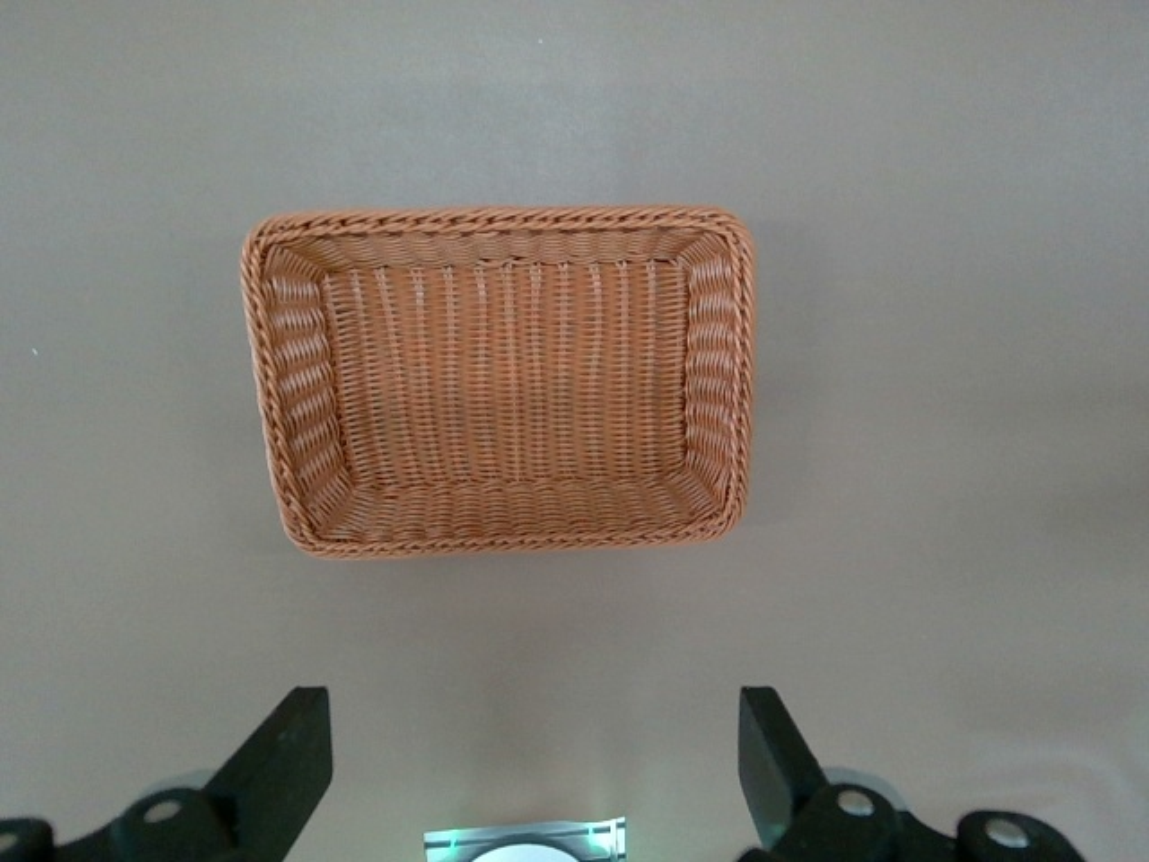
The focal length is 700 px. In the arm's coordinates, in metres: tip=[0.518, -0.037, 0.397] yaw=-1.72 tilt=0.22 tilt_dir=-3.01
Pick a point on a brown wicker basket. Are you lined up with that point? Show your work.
Brown wicker basket: at (485, 378)
Where the gripper would land: (533, 368)
Error right in the image: about -0.038 m
Error up in the image: about -0.006 m
Image right, in the arm's axes = (cos(yaw), sin(yaw)) = (cos(-1.72), sin(-1.72)) = (-0.149, -0.989)
Image up, in the arm's axes = (-sin(yaw), cos(yaw)) = (0.989, -0.149)
Move = error right * image right + error up * image up = -0.038 * (-0.149, -0.989) + (-0.006) * (0.989, -0.149) = (0.000, 0.038) m
Target = tip + move = (0.518, -0.037) + (0.000, 0.038) = (0.518, 0.001) m
Length of the move = sqrt(0.000^2 + 0.038^2) = 0.038 m
Lined up (within 0.02 m)? 0.038 >= 0.02, so no
